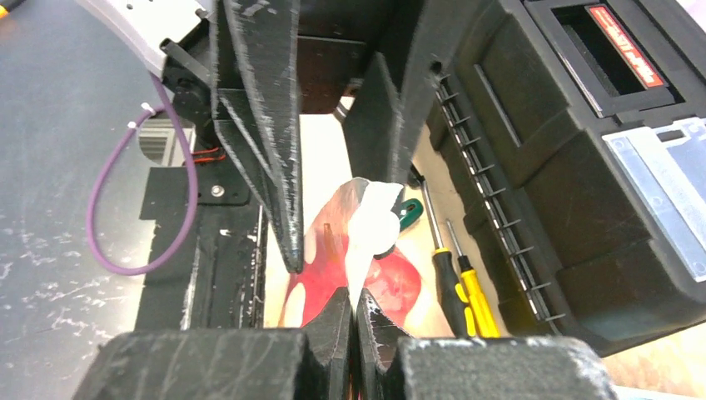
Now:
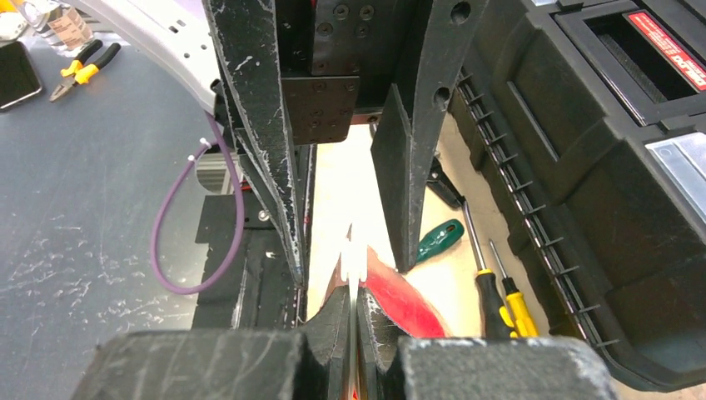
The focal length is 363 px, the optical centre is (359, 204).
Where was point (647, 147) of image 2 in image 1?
[603, 138]
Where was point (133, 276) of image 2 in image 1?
[66, 256]
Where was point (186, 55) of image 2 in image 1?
[129, 6]
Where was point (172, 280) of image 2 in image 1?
[114, 260]
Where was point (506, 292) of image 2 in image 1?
[461, 269]
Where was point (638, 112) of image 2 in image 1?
[597, 104]
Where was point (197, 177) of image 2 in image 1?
[139, 146]
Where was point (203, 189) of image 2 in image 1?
[147, 160]
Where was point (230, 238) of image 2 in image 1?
[181, 215]
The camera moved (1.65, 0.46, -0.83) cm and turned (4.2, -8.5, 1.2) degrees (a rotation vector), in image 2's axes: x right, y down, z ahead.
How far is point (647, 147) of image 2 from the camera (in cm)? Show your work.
Match in image 1: (603, 138)
Lens distortion: small
Corrected for the turn = (603, 138) rotated by (-4.2, 8.5, -1.2) degrees = (685, 153)
Shift in x = 685 − 647 = 38 px
Pixels from centre = 685 − 359 = 326 px
Depth = (focal length × move right − pixels from centre × move ahead) / shift = (363 × 1.65 − 326 × (-0.83)) / 38 = (598.95 − (-270.58)) / 38 = 869.53 / 38 = 22.9 cm
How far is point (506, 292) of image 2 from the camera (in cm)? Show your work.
Match in image 1: (461, 269)
Lens distortion: small
Corrected for the turn = (461, 269) rotated by (-4.2, 8.5, -1.2) degrees = (526, 299)
Shift in x = 526 − 506 = 20 px
Pixels from centre = 526 − 359 = 167 px
Depth = (focal length × move right − pixels from centre × move ahead) / shift = (363 × 1.65 − 167 × (-0.83)) / 20 = (598.95 − (-138.61)) / 20 = 737.56 / 20 = 36.9 cm
